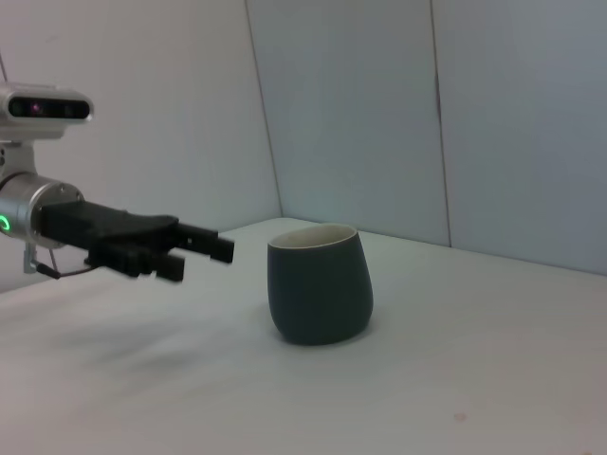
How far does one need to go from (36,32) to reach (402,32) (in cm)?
50.2

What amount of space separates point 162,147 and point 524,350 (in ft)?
2.15

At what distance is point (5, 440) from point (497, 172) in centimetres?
51.7

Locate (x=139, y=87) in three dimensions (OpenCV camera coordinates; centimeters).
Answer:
(-26.0, -21.6, 88.4)

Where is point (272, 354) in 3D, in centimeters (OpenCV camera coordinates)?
(-3.2, 10.8, 49.1)

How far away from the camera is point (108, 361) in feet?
1.72

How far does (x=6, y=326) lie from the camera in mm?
655

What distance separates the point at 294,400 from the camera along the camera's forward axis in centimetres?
41.4

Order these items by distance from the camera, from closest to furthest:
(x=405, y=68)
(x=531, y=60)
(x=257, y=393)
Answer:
(x=257, y=393) < (x=531, y=60) < (x=405, y=68)

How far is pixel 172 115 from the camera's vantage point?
36.06 inches

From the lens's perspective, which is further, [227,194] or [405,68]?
[227,194]

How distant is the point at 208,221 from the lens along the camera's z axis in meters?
0.97

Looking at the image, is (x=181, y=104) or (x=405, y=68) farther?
(x=181, y=104)

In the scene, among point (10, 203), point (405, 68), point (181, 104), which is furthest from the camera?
point (181, 104)

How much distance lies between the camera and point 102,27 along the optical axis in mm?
846

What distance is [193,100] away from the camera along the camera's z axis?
3.057ft

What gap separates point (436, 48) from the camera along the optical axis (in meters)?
0.65

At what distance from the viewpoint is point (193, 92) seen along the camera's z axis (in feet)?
3.05

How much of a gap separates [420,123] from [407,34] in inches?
4.12

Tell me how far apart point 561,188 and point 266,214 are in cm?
56.0

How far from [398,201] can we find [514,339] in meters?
0.33

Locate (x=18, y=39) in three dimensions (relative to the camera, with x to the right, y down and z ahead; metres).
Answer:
(-0.397, -0.259, 0.790)

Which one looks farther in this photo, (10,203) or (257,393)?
(10,203)
